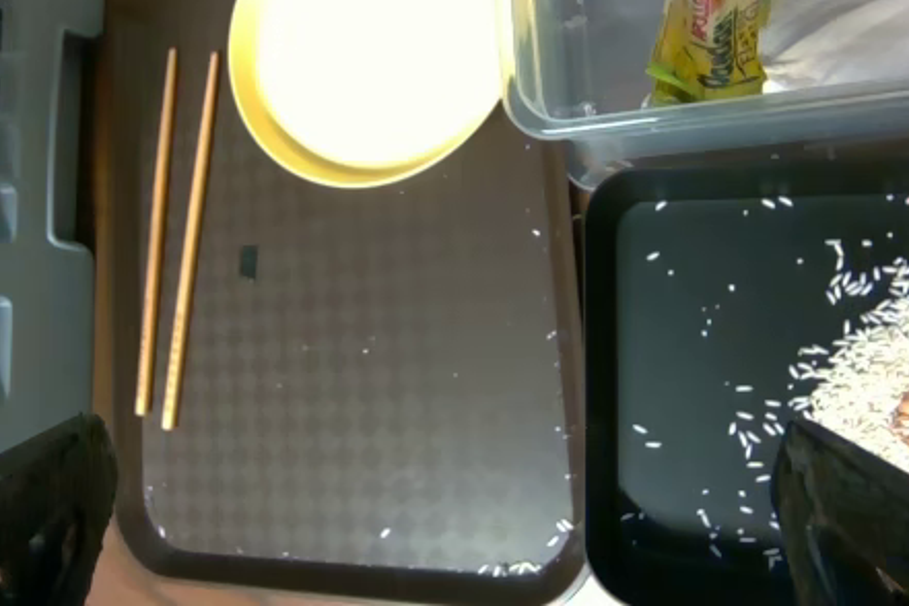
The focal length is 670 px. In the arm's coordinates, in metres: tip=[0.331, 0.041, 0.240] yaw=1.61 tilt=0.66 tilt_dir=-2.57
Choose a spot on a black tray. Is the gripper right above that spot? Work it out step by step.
Black tray: at (662, 369)
Spot straight below the gripper: (625, 368)
Gap right in the image ≈ 0.017 m
Gap up in the image ≈ 0.000 m
Image right, in the arm's axes = (cos(yaw), sin(yaw)) = (cos(1.61), sin(1.61)) = (-0.039, 0.999)
Image up, in the arm's axes = (-sin(yaw), cos(yaw)) = (-0.999, -0.039)
Move = gap right × image right + gap up × image up = 0.017 × (-0.039, 0.999) + 0.000 × (-0.999, -0.039) = (-0.001, 0.017) m
New position = tip + move = (0.331, 0.041) + (-0.001, 0.017) = (0.330, 0.058) m
Distance to move = √((-0.001)² + 0.017²) = 0.017 m
Lined up (within 0.02 m)? 0.017 < 0.02, so yes
